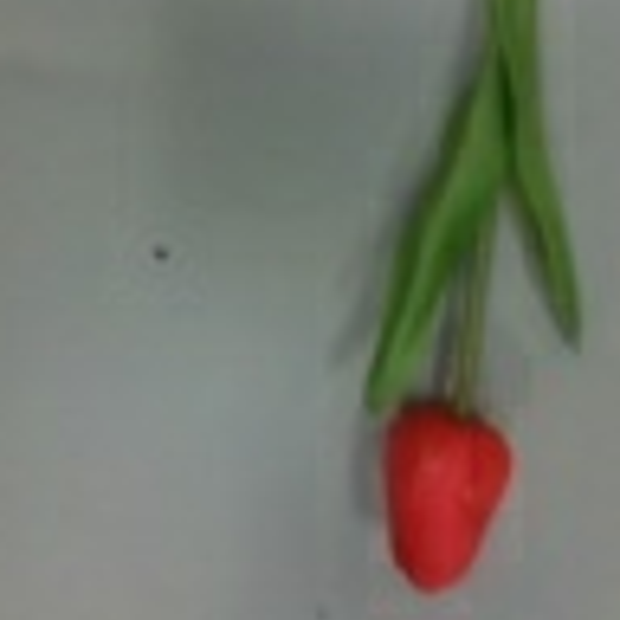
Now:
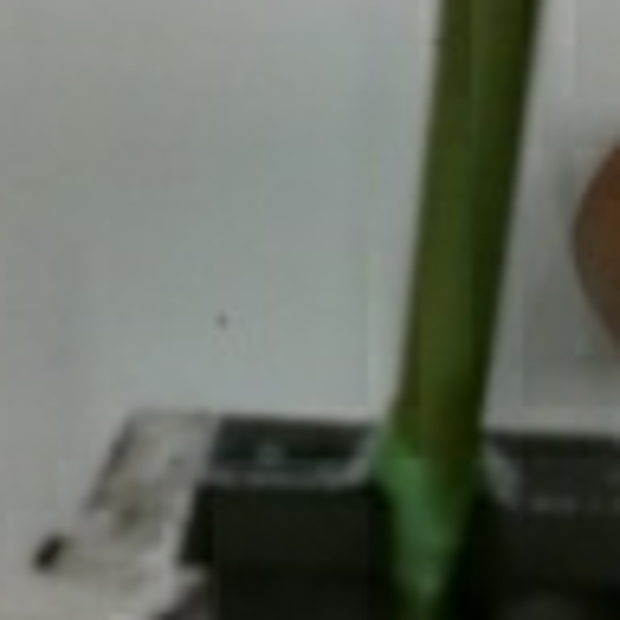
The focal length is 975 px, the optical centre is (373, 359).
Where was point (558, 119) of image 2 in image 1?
out of view
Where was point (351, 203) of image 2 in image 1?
out of view
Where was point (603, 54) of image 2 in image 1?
out of view
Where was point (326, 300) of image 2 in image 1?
out of view
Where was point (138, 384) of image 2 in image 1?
out of view
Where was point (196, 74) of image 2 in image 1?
out of view
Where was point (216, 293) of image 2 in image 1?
out of view
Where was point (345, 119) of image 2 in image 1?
out of view
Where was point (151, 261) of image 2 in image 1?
out of view
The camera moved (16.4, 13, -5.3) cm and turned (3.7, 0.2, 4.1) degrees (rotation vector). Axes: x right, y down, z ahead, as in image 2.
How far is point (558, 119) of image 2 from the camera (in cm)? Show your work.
In image 1: out of view, so can't triangulate
Estimated depth ≈ 32.5 cm
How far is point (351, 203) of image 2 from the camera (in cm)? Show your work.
In image 1: out of view, so can't triangulate
Estimated depth ≈ 33.7 cm
